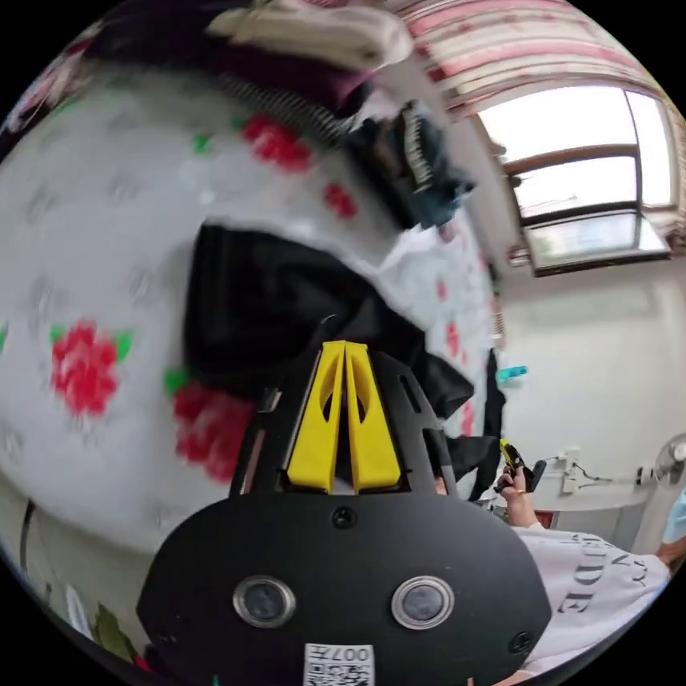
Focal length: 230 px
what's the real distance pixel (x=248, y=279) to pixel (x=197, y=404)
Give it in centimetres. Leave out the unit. 15.2
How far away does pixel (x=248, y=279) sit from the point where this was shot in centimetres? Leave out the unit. 23.0
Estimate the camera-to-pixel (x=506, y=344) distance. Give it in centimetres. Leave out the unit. 189.8
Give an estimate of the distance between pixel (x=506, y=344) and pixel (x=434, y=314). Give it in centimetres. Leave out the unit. 178.5
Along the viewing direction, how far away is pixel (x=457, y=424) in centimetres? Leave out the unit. 81.4
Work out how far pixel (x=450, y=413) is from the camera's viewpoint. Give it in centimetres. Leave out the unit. 69.5
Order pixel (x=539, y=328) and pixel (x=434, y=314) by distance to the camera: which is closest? pixel (x=434, y=314)
